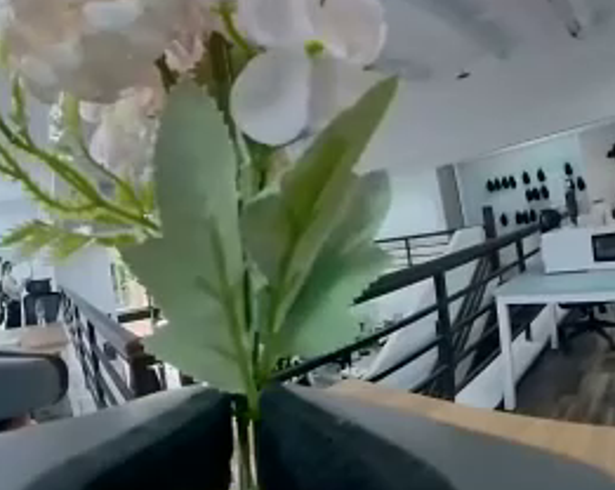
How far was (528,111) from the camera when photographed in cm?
511.4

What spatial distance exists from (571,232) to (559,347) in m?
1.24

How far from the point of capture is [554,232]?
2064 millimetres

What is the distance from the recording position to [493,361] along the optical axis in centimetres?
229.7

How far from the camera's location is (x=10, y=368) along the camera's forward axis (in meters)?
0.14

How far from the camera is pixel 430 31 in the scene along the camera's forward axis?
4.18 metres

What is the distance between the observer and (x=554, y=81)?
15.234ft

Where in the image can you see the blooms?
(175, 8)

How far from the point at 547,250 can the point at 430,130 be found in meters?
4.97

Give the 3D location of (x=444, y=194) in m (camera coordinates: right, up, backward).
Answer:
(2.672, 0.948, -6.812)

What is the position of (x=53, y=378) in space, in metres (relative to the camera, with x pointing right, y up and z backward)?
(-0.129, -0.073, -0.152)

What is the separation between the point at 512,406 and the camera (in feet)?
6.52

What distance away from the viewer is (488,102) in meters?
5.56
